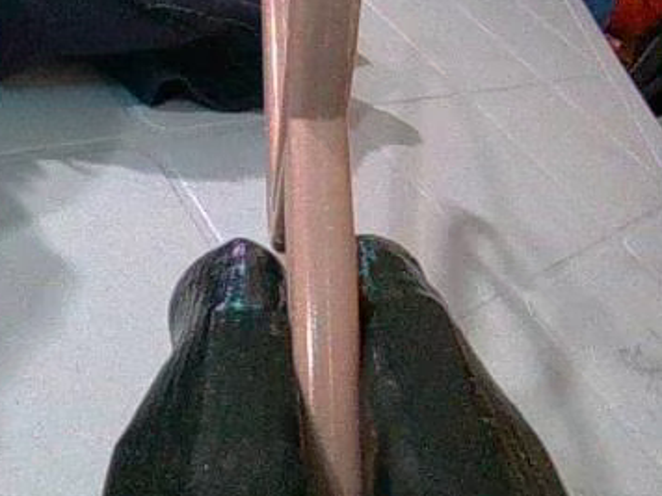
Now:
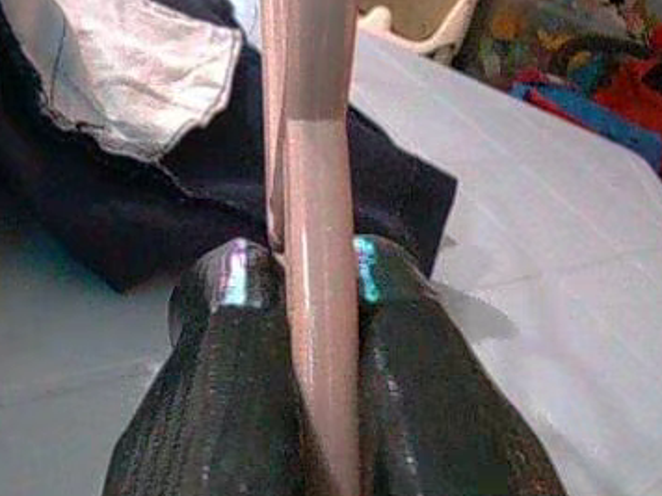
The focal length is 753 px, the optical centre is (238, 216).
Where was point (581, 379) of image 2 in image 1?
[482, 186]
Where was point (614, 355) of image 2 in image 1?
[519, 167]
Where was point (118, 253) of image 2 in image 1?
out of view
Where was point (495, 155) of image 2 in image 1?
out of view
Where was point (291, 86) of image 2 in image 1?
on the gripper
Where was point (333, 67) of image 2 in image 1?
on the gripper
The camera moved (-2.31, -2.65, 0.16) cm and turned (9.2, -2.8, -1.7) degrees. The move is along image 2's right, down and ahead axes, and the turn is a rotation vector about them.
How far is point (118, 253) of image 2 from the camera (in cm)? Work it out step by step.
Same point in image 1: out of view, so can't triangulate
Estimated depth ≈ 22.7 cm
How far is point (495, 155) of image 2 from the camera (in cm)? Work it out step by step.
Same point in image 1: out of view, so can't triangulate
Estimated depth ≈ 52.7 cm
